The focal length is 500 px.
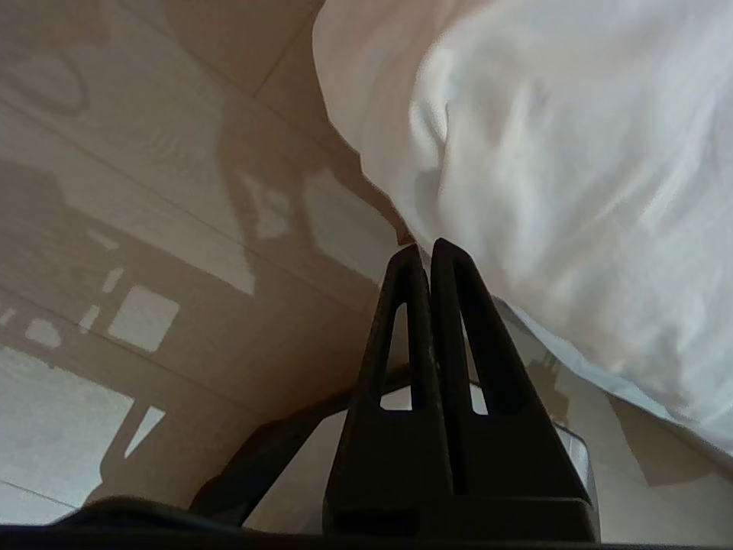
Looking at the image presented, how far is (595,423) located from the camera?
93.5 cm

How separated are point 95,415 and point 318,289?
0.344 metres

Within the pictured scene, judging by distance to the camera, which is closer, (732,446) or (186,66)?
(732,446)

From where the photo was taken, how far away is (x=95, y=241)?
26.01 inches

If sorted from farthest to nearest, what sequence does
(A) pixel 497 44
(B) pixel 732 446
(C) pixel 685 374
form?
(B) pixel 732 446, (C) pixel 685 374, (A) pixel 497 44

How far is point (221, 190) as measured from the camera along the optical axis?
708mm

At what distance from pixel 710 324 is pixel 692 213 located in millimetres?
81

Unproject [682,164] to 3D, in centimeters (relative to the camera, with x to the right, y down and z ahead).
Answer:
(14.6, -5.1, 22.1)

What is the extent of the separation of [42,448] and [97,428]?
67 mm

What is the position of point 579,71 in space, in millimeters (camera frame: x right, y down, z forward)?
(86, -82, 196)

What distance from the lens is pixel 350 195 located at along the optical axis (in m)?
0.765

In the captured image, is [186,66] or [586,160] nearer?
[586,160]

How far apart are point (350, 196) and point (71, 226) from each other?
0.380m

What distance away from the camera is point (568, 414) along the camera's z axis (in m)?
0.912

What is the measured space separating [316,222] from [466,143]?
0.543 metres

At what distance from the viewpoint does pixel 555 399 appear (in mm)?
900

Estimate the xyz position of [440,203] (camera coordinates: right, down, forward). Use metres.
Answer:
(0.037, -0.036, 0.247)

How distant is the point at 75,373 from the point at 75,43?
0.426 metres

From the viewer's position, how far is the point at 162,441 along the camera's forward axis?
0.695m

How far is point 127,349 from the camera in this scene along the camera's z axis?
67.6 centimetres

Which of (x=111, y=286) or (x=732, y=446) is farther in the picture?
(x=111, y=286)

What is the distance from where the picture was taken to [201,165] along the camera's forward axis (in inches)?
27.48

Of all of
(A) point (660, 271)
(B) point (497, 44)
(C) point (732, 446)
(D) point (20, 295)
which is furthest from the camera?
(D) point (20, 295)
